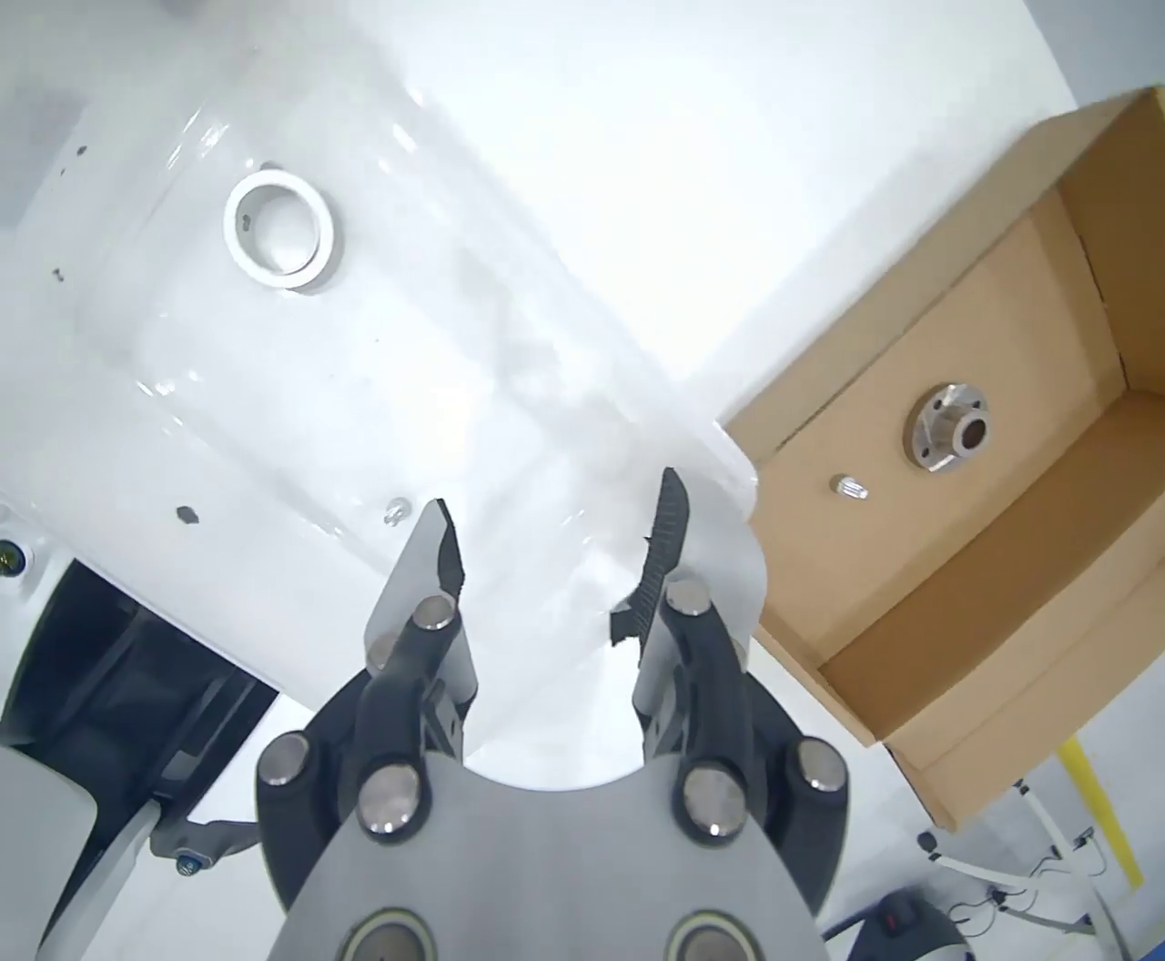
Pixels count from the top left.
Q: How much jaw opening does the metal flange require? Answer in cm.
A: 5.4 cm.
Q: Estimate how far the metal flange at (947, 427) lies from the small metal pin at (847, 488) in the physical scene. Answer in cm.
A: 6.9 cm.
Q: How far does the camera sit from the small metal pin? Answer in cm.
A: 28.1 cm.
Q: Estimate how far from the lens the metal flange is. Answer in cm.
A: 25.9 cm.
